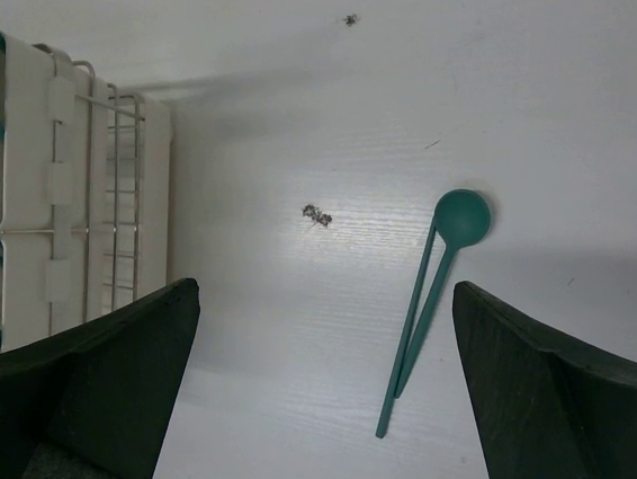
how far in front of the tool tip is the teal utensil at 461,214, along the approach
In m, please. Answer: 0.139 meters
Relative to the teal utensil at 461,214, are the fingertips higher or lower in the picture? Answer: Lower
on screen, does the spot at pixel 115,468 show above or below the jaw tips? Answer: Below
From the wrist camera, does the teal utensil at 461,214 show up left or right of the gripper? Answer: Right
